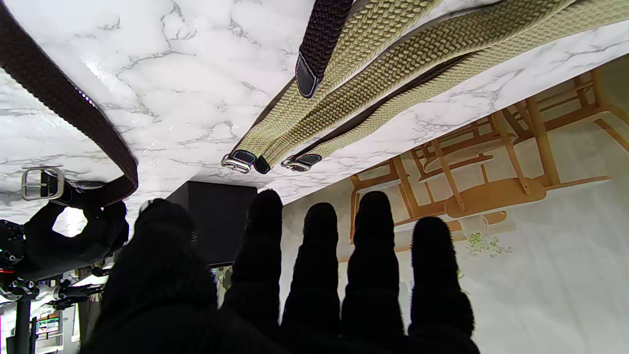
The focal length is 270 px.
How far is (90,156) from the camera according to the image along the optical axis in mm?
329

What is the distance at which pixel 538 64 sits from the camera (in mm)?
305

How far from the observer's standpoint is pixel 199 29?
0.628ft

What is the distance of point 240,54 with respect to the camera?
0.219 m

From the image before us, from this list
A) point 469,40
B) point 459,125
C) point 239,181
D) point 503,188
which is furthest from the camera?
point 503,188

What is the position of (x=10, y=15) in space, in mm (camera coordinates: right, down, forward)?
(-181, -104, 157)

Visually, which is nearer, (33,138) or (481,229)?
(33,138)

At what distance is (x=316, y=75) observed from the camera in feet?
0.767

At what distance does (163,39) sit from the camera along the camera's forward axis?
0.637 ft

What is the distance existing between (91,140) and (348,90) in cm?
28.8

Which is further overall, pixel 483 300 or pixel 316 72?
pixel 483 300

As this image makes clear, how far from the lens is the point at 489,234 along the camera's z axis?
0.542 meters

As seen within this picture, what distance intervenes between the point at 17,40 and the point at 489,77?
43.0cm

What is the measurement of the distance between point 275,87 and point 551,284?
22.53 inches

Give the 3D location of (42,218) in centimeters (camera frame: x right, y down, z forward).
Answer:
(-36.8, 4.1, 36.6)

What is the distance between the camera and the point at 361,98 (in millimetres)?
270

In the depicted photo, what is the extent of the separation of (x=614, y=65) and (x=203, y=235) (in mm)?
829

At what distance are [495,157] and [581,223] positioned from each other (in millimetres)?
185

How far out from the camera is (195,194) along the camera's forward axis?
46.6 cm

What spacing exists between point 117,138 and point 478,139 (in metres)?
0.663

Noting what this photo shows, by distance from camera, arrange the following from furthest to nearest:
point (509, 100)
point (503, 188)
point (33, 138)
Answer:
point (503, 188), point (509, 100), point (33, 138)

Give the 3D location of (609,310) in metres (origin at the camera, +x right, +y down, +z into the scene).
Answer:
(0.485, 0.197, 0.421)

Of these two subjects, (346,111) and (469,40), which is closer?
(469,40)
